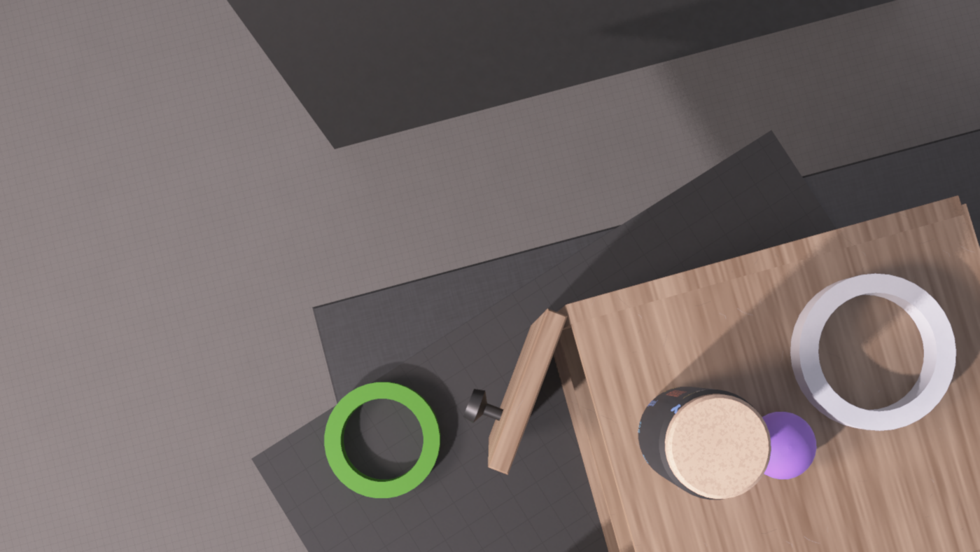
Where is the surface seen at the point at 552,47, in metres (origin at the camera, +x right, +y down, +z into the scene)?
(0.089, -0.326, 1.802)

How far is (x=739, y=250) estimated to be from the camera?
1.192m

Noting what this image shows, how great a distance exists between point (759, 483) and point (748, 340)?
0.309 feet

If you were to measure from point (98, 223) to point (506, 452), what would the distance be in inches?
56.82

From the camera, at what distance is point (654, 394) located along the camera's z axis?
2.728 feet

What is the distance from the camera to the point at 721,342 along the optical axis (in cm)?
83.4

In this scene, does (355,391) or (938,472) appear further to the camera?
(355,391)

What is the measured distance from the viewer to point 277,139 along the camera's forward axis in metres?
2.106

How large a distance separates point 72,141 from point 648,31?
97.1 cm

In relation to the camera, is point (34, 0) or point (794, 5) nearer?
point (794, 5)

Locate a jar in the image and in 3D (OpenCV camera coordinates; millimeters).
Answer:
(705,441), at (119, 92, 701)

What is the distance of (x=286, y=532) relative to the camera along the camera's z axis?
2.060m

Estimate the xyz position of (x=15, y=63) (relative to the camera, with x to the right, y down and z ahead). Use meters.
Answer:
(-0.795, -0.356, 2.115)

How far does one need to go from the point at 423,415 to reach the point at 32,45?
4.255 feet

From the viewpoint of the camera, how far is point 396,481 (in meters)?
1.153

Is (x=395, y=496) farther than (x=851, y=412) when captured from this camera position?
Yes

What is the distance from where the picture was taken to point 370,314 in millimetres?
1190

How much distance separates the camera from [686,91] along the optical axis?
2.111 m
